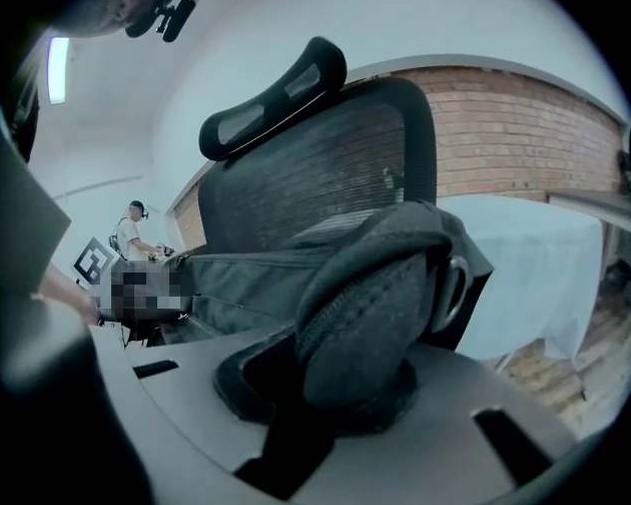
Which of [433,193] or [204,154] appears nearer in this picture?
[433,193]

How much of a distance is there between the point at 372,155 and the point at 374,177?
0.094 ft

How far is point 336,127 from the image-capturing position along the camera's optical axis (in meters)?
0.174

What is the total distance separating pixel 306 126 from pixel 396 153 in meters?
0.142

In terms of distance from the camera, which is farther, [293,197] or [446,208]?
[446,208]

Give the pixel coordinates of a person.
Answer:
[131, 232]

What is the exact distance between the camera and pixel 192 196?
134.7cm

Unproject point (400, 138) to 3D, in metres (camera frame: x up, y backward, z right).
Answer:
(0.135, -0.140, 0.099)

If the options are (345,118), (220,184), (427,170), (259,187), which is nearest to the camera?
(427,170)

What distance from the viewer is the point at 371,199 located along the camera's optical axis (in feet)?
0.561

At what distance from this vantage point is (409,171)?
0.145 meters

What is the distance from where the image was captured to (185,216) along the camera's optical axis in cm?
156.2

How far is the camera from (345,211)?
7.44 inches

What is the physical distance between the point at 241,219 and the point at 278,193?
10.3 centimetres

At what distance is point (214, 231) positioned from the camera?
0.327 metres

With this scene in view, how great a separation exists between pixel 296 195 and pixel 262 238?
9.9 cm

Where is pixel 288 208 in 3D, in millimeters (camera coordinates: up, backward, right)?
(68, -229, -41)

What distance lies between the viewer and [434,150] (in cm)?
12.9
